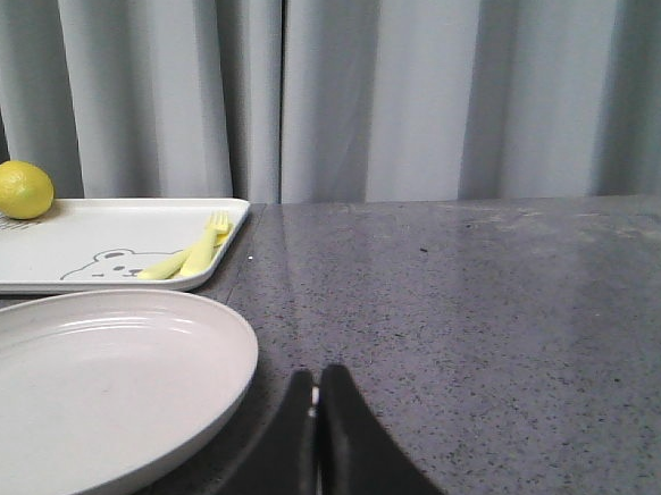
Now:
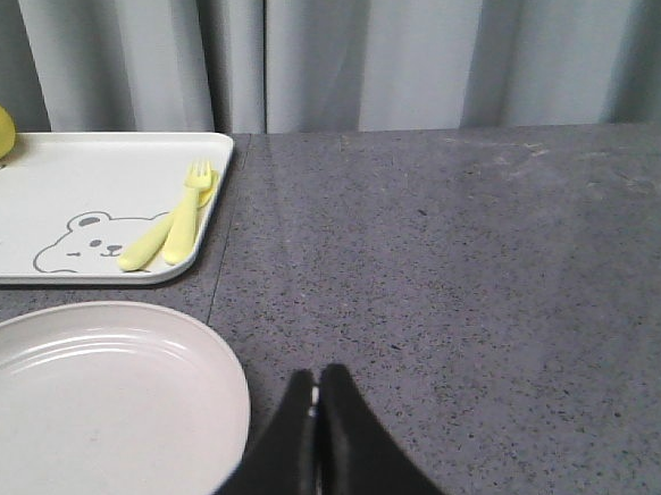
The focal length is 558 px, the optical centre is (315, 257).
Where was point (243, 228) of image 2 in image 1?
[256, 260]
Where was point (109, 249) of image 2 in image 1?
[131, 271]
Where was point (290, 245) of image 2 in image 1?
[299, 270]
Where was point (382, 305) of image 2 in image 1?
[385, 309]
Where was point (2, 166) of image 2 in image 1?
[37, 222]
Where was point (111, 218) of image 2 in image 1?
[134, 253]
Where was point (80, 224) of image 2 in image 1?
[105, 256]
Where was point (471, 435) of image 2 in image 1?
[473, 393]
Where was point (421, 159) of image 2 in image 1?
[423, 218]
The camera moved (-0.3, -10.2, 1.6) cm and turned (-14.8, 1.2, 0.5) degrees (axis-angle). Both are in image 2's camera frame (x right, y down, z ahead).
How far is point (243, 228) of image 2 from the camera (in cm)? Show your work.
Match in image 1: (256, 260)
Lens distortion: small
With the camera's turn undone = (256, 260) rotated by (14.8, -1.2, -0.5) degrees = (241, 113)
Shift in y = 113 - 228 = -115 px
Pixels from centre = 113 - 257 = -144 px
Depth = (focal length * move down - pixels from centre * move ahead) / shift = (558 * (-10.2) - (-144) * 1.6) / (-115) = (-5691.6 - (-230.4)) / (-115) = -5461.2 / (-115) = 47.5 cm
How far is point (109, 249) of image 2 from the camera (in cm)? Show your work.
Match in image 1: (131, 271)
Lens distortion: small
With the camera's turn undone = (131, 271) rotated by (14.8, -1.2, -0.5) degrees = (112, 126)
Shift in y = 126 - 249 = -123 px
Pixels from centre = 126 - 257 = -131 px
Depth = (focal length * move down - pixels from centre * move ahead) / shift = (558 * (-10.2) - (-131) * 1.6) / (-123) = (-5691.6 - (-209.6)) / (-123) = -5482 / (-123) = 44.6 cm
